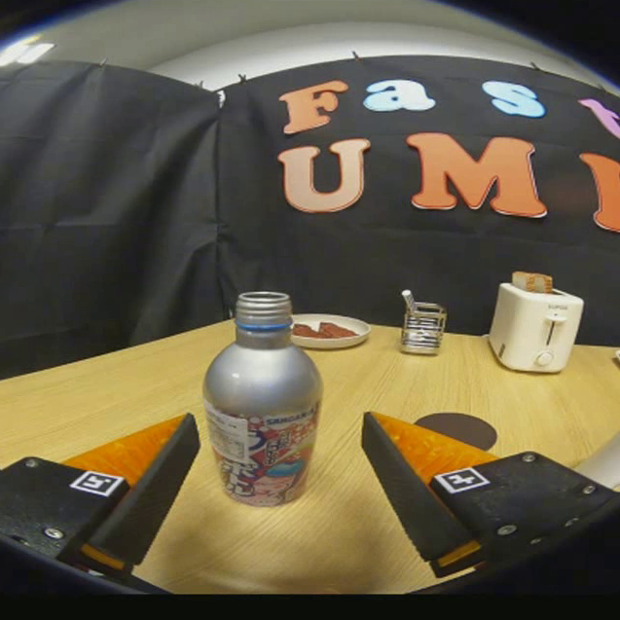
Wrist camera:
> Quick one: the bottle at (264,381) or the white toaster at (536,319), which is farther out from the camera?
the white toaster
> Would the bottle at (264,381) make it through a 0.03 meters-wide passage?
no
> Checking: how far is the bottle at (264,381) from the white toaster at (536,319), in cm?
approx. 52.4 centimeters
